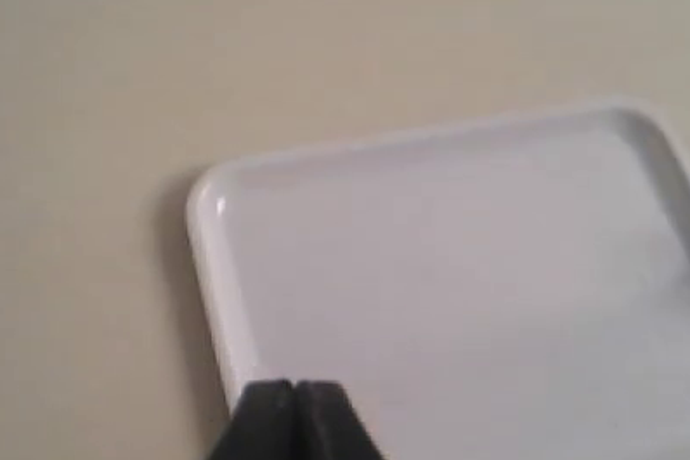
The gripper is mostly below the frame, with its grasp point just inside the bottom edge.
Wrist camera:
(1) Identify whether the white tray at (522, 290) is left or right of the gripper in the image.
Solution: right
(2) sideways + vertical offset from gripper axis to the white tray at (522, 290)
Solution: right: 108 mm, down: 104 mm
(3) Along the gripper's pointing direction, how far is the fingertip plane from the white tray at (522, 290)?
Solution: approx. 269 mm
